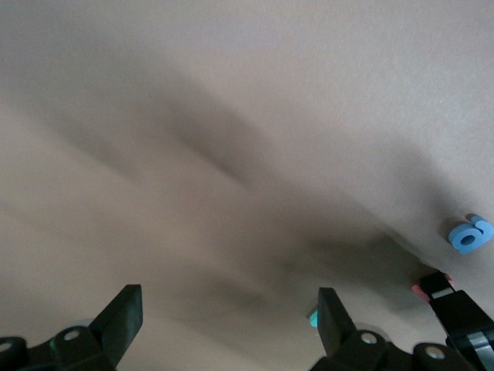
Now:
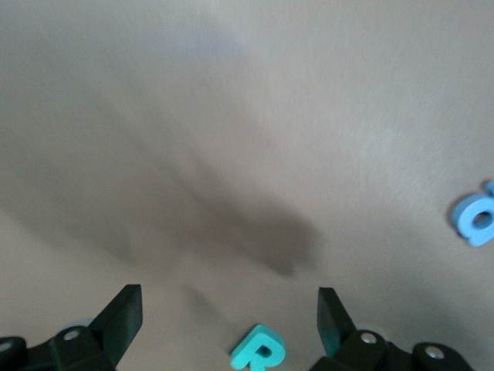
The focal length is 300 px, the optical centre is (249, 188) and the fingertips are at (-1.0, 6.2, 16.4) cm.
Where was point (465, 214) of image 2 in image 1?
[458, 237]
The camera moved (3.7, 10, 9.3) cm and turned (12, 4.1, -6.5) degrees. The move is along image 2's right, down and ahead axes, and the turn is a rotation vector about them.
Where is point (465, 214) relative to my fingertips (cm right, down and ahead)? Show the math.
In image 1: (458, 237)
Lens distortion: small
Without the rotation = (458, 237) rotated by (-12, -4.1, 6.5) degrees = (429, 324)
Shift in y = 324 - 214 = 110 px
Pixels from centre = 324 - 188 = 136 px
Depth = (focal length × move down - pixels from centre × move ahead) / shift = (300 × 10 - 136 × 9.3) / 110 = (3000 - 1264.8) / 110 = 1735.2 / 110 = 15.8 cm
Right of the camera = (x - centre x) × depth / focal length = (465 - 249) × 15.8 / 300 = 11.4 cm
Down from the camera = (y - centre y) × depth / focal length = (214 - 188) × 15.8 / 300 = 1.4 cm
From the fingertips = (right, down, depth) - fingertips = (11.4, 1.4, 15.8) - (-1.0, 6.2, 16.4) = (12.4, -4.8, -0.6) cm
Between the fingers? no
